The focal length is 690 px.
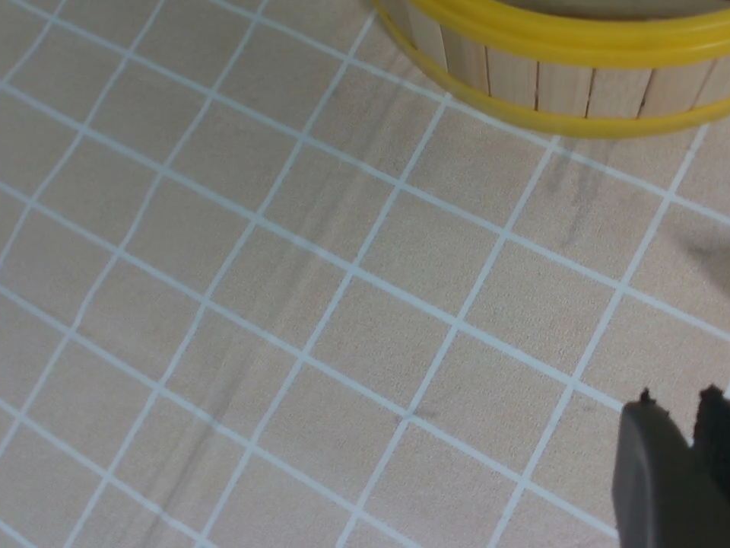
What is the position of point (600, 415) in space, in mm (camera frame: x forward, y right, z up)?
(246, 86, -52)

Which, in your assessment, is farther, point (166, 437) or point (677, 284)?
point (166, 437)

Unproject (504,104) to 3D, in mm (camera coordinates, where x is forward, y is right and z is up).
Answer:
(271, 55, 67)

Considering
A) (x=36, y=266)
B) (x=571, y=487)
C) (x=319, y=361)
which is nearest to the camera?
(x=571, y=487)

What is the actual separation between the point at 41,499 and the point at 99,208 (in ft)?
0.411

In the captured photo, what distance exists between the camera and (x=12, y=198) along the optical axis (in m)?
0.329

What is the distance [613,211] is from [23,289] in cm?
25.5

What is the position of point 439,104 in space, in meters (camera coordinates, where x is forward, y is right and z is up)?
(0.290, 0.032, 0.071)

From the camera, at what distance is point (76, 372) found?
30.1cm

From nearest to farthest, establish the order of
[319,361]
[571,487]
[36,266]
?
[571,487] → [319,361] → [36,266]

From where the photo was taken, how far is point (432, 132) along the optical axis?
0.288 metres

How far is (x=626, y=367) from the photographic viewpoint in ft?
0.813

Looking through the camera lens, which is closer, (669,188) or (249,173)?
(669,188)

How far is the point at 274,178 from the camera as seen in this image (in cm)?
30.0

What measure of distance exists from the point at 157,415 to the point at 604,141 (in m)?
0.211

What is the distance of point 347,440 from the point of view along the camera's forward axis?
0.874ft

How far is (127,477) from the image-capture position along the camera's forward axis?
0.284 meters

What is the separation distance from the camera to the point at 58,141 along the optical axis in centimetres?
33.1

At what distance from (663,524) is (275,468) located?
0.209 metres

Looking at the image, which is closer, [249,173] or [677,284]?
[677,284]

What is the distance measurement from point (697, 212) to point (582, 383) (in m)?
0.078

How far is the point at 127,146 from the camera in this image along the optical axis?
12.66 inches
